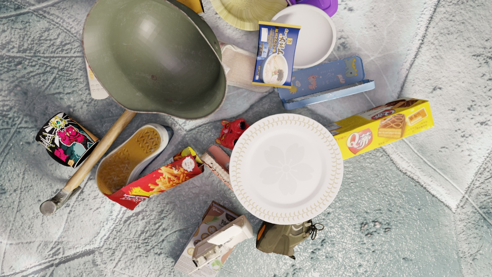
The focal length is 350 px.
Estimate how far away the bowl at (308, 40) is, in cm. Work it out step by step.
Opposite edges: (291, 5), (319, 63)
Physical size ≈ 13.9 cm
Size in pixels = √((319 - 291)² + (63 - 5)²) = 64 px
Distance from the camera = focal length · physical size / size in pixels = 350 · 13.9 / 64 = 76.0 cm
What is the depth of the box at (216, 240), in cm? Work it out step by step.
Opposite edges: (188, 273), (252, 232)
Physical size ≈ 16.4 cm
Size in pixels = √((252 - 188)² + (273 - 232)²) = 76 px
Distance from the camera = focal length · physical size / size in pixels = 350 · 16.4 / 76 = 75.5 cm
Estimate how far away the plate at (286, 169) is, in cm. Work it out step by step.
Opposite edges: (229, 169), (343, 169)
Physical size ≈ 24.6 cm
Size in pixels = 343 - 229 = 114 px
Distance from the camera = focal length · physical size / size in pixels = 350 · 24.6 / 114 = 75.5 cm
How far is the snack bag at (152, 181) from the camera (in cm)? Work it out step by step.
Opposite edges: (118, 203), (199, 157)
Physical size ≈ 20.8 cm
Size in pixels = √((199 - 118)² + (203 - 157)²) = 93 px
Distance from the camera = focal length · physical size / size in pixels = 350 · 20.8 / 93 = 78.3 cm
